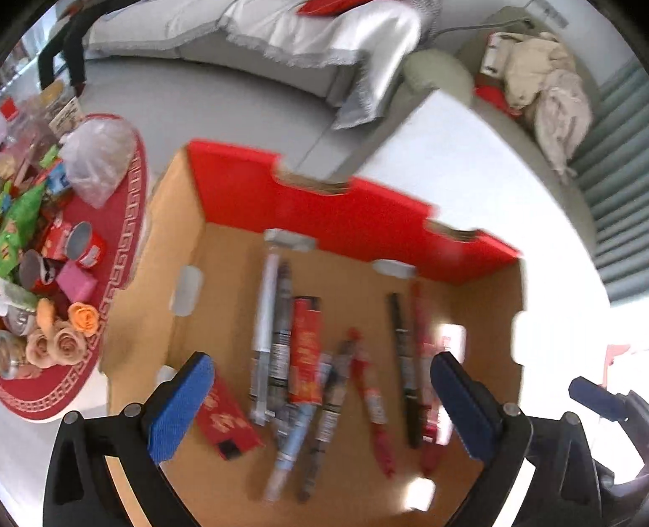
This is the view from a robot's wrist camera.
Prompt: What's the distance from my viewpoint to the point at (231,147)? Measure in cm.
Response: 11.7 centimetres.

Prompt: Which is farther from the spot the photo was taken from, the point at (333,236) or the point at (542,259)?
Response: The point at (542,259).

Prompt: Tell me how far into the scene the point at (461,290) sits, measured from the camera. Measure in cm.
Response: 22.6 centimetres.

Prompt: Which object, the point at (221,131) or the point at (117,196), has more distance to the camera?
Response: The point at (221,131).

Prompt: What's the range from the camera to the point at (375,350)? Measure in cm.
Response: 19.2 centimetres.

